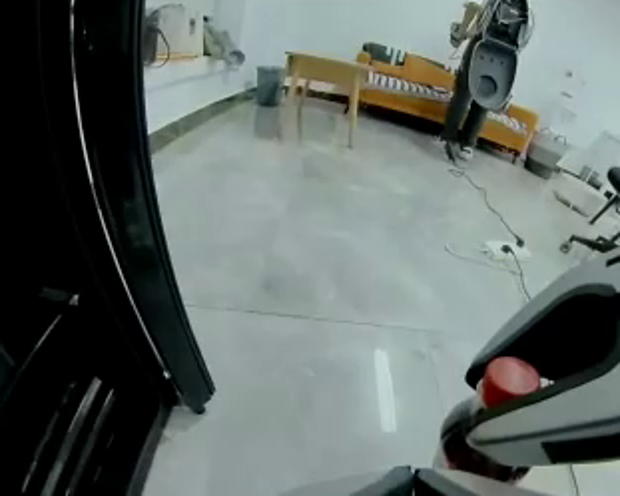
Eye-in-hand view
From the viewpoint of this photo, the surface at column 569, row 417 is 6.4 cm away.
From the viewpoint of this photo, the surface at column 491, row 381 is 10.9 cm away.
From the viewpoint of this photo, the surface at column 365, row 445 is 43.6 cm away.
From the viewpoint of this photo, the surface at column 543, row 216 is 156.7 cm away.
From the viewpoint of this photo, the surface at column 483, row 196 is 159.7 cm away.
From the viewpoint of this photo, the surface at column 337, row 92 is 332.6 cm away.
